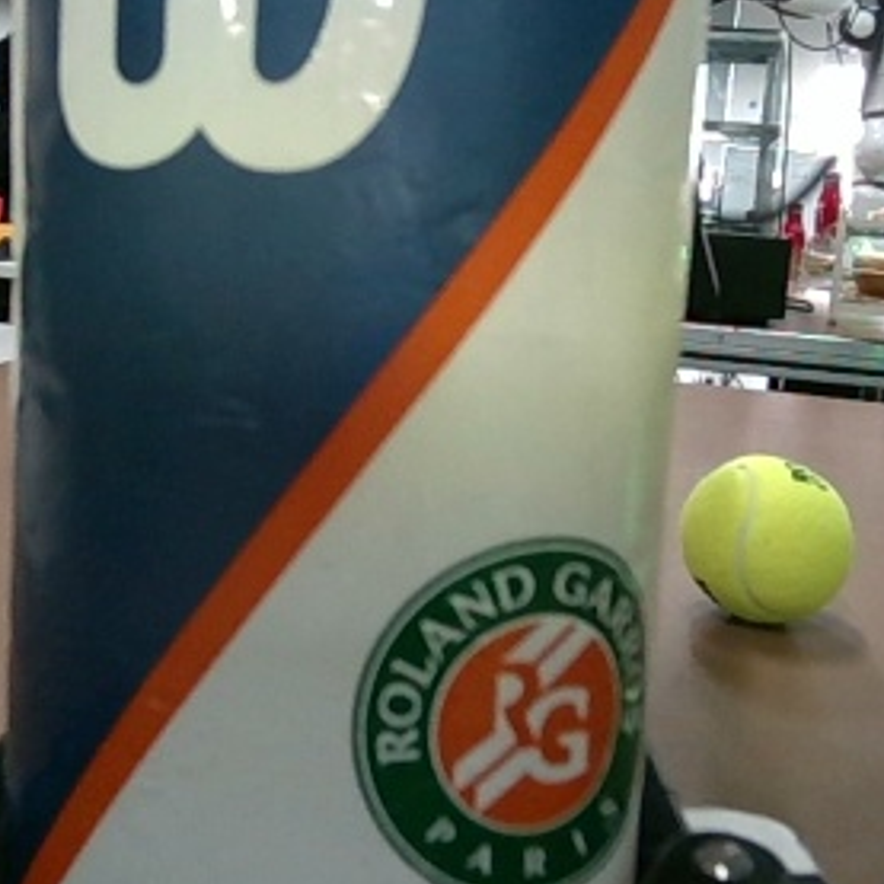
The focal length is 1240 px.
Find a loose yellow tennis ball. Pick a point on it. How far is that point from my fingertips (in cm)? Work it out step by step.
Where the fingertips would meet: at (334, 781), depth ≈ 16.4 cm
Loose yellow tennis ball: at (764, 537), depth ≈ 47.2 cm
Ahead = object depth - fingertip depth = 47.2 - 16.4 = 30.8 cm
Right of the fingertips ≈ 14.5 cm
Down from the fingertips ≈ 2.3 cm
Distance = √(ahead² + right² + down²) = √(30.8² + 14.5² + 2.3²) = 34.1 cm
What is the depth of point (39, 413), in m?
0.11
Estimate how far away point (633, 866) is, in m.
0.11
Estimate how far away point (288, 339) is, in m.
0.10
